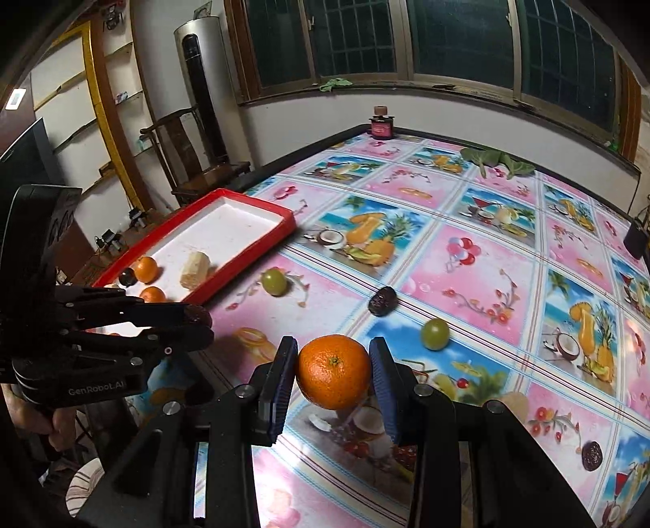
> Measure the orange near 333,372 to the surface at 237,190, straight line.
roughly 43.0 cm
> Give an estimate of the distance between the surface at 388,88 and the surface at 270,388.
roughly 149.0 cm
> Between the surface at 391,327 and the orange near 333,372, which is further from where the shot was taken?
the surface at 391,327
